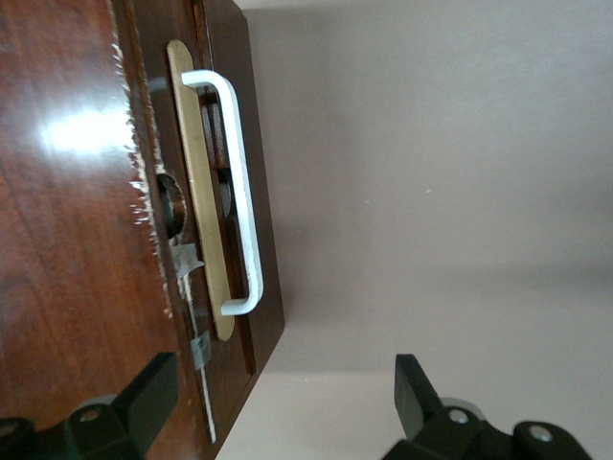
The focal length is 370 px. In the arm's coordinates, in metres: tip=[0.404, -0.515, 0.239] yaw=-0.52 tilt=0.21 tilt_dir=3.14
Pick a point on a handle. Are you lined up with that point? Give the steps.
Handle: pixel (194, 79)
Where the gripper would land: (341, 248)
Offset right in the image ~ -0.078 m
Offset up in the image ~ 0.147 m
Image right, in the arm's axes = (cos(yaw), sin(yaw)) = (cos(-0.52), sin(-0.52)) = (0.868, -0.497)
Image up, in the arm's axes = (-sin(yaw), cos(yaw)) = (0.497, 0.868)
Move = offset right * image right + offset up * image up = -0.078 * (0.868, -0.497) + 0.147 * (0.497, 0.868) = (0.005, 0.166) m
Goal = tip + move = (0.404, -0.515) + (0.005, 0.166) = (0.409, -0.349) m
Distance to move = sqrt(0.005**2 + 0.166**2) = 0.166 m
Lined up (within 0.02 m)? 0.166 >= 0.02, so no
